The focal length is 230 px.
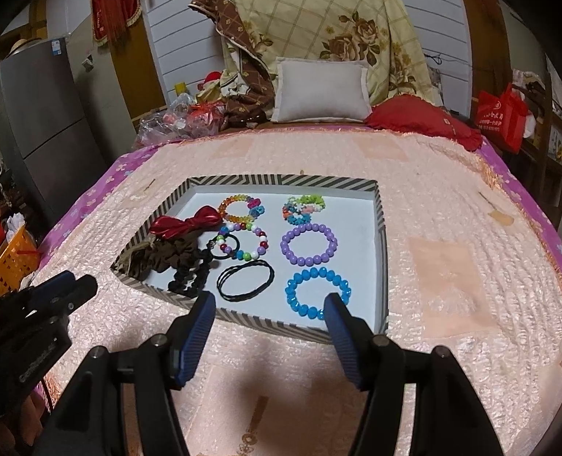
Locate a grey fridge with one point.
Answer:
(40, 134)

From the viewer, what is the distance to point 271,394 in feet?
0.49

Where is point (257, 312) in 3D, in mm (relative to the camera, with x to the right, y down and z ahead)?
(-23, 84, 211)

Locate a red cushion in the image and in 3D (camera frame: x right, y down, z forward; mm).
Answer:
(423, 126), at (420, -301, 506)

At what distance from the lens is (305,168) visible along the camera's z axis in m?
0.43

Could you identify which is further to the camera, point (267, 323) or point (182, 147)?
point (182, 147)

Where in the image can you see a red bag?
(500, 115)

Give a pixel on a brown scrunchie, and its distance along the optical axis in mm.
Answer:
(167, 257), 253 mm

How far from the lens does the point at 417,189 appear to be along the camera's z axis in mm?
335

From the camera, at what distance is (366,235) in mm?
268

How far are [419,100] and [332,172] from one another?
587 millimetres

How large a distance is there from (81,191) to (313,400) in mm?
1590

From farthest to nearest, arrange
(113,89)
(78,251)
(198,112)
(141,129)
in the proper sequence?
(113,89)
(198,112)
(141,129)
(78,251)

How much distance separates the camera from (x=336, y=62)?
78.8 centimetres

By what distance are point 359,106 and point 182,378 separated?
945 mm

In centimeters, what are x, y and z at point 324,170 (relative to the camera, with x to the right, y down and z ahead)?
(8.3, -10.9, 41.4)

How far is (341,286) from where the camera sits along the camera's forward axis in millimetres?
214

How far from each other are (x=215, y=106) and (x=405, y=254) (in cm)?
96.8

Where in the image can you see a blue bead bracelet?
(290, 292)

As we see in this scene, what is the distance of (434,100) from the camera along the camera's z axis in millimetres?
697

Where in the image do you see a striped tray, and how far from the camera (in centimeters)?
[277, 327], 17.1 centimeters

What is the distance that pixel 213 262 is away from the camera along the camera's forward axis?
26.7cm

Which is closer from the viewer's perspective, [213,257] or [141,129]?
[213,257]
